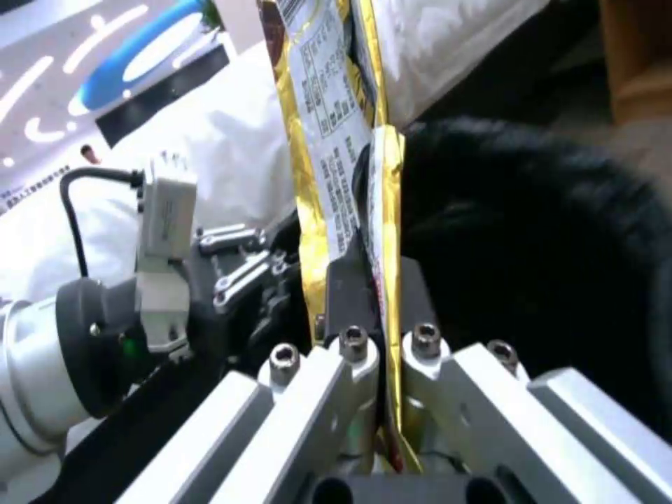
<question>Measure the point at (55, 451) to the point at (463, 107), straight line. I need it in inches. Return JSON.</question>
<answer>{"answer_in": 35.2}</answer>
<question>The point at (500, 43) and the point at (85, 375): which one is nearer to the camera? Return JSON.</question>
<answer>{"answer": "point at (85, 375)"}</answer>
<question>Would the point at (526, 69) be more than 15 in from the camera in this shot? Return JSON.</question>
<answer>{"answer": true}</answer>
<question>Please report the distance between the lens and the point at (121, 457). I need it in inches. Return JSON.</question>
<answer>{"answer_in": 22.2}</answer>
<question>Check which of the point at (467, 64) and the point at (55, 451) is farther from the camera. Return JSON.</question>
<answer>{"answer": "point at (467, 64)"}</answer>
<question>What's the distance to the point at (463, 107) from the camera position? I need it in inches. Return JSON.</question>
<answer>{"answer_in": 33.7}</answer>
